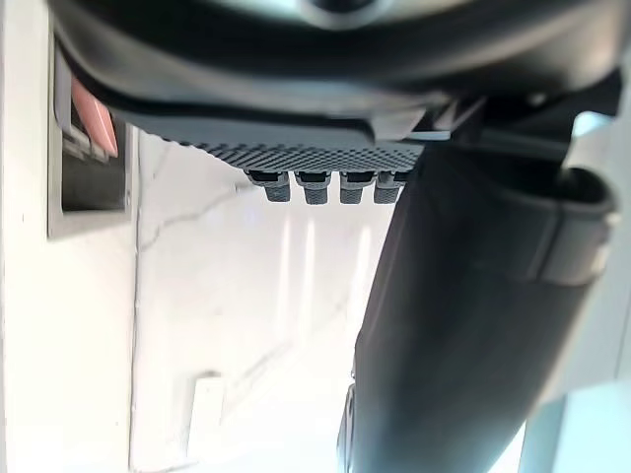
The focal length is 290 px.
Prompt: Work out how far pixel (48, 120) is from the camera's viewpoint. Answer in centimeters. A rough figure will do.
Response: 24 cm

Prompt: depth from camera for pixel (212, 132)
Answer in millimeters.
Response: 63 mm

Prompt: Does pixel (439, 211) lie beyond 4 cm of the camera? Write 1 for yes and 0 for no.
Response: 1

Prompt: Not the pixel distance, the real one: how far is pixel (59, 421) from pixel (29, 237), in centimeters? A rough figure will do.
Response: 21 cm

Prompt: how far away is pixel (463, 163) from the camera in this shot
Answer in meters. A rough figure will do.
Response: 0.05 m

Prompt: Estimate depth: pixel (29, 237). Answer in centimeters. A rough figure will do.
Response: 22 cm

